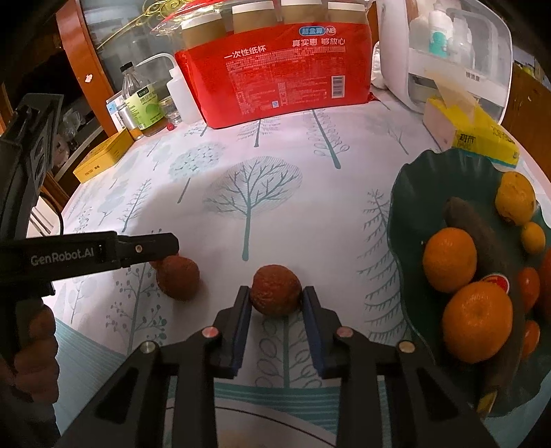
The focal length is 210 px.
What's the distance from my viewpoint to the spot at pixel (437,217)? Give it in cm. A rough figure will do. 13
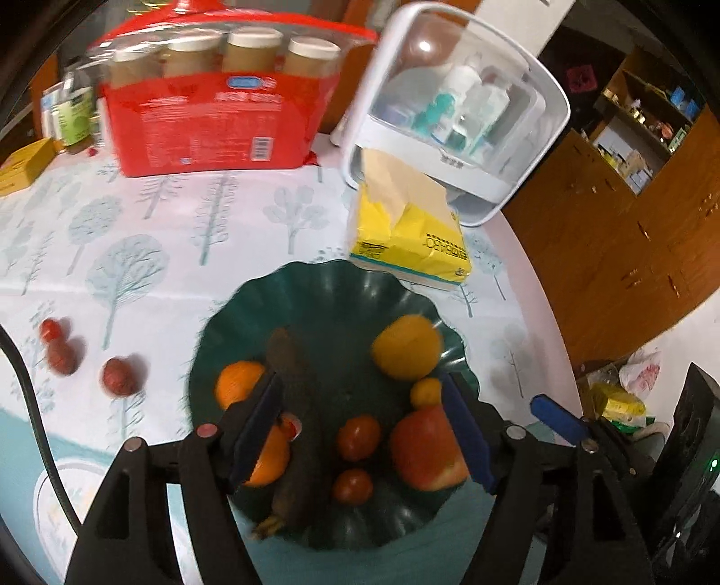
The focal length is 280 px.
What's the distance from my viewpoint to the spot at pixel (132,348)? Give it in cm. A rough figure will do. 17
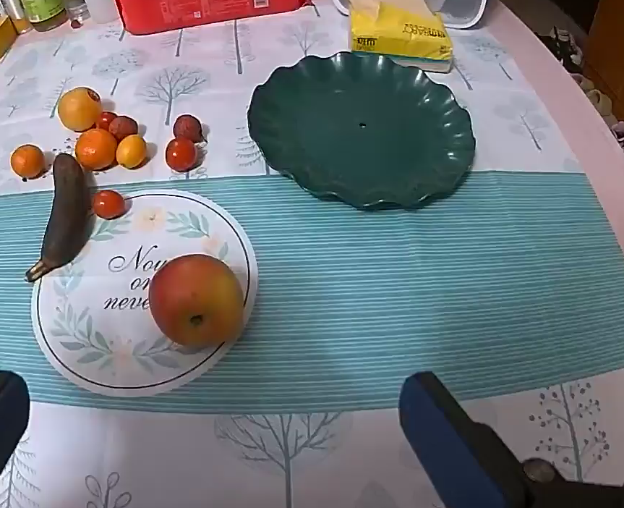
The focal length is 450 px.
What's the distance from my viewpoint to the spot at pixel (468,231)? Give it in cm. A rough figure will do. 40
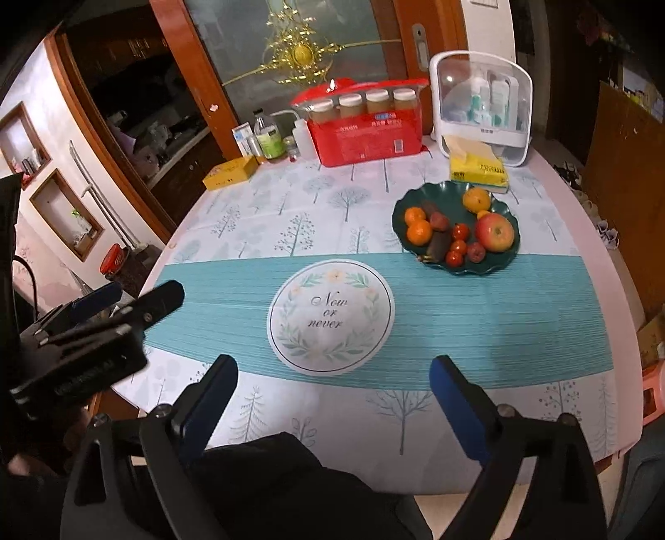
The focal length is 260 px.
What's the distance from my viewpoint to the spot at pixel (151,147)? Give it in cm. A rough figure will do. 118
